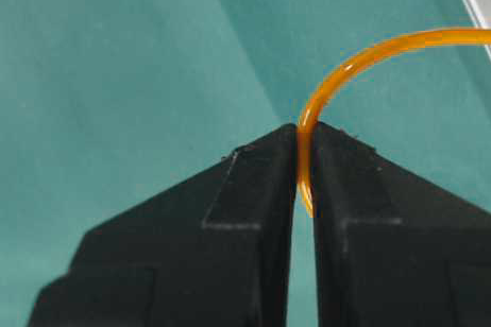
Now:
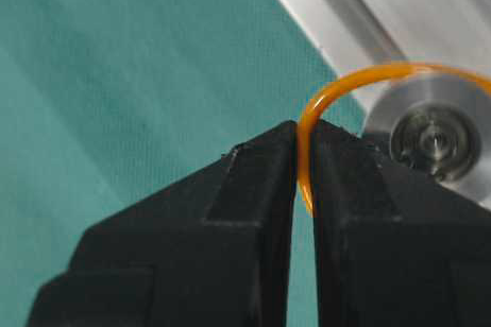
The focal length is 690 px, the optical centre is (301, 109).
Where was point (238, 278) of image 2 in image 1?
on the gripper
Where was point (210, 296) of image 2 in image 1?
on the gripper
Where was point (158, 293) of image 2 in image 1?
on the gripper
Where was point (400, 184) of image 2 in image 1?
on the gripper
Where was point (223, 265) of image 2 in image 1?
on the gripper
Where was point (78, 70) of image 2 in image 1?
out of view
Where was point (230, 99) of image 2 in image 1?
out of view
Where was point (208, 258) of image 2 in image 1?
on the gripper
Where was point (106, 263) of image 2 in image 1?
on the gripper
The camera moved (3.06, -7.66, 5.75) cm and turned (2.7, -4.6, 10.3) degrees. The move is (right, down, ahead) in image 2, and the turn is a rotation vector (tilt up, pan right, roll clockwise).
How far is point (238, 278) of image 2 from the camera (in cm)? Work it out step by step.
In image 1: it moves with the camera, so can't triangulate
Depth by eye ≈ 7.3 cm
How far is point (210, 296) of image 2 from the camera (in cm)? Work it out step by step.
In image 1: it moves with the camera, so can't triangulate
Depth by eye ≈ 7.1 cm
